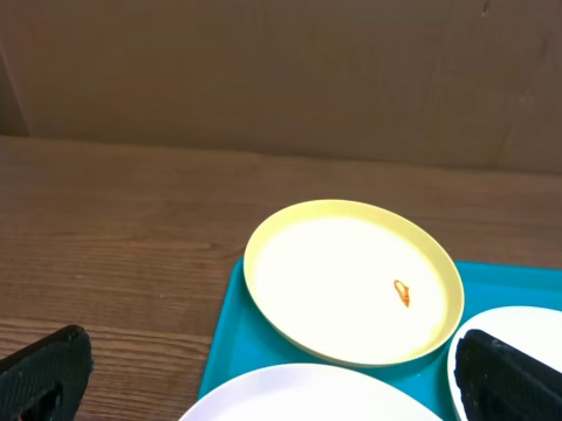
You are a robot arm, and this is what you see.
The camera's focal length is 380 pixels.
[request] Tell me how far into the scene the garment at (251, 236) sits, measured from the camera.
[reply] I don't see the garment anywhere in the frame.
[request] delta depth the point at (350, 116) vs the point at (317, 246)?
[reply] by 20 cm
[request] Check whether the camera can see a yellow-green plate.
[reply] Yes.
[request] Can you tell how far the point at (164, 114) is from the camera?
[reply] It's roughly 59 cm from the lens.
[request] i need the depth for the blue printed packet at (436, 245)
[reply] I don't see a blue printed packet.
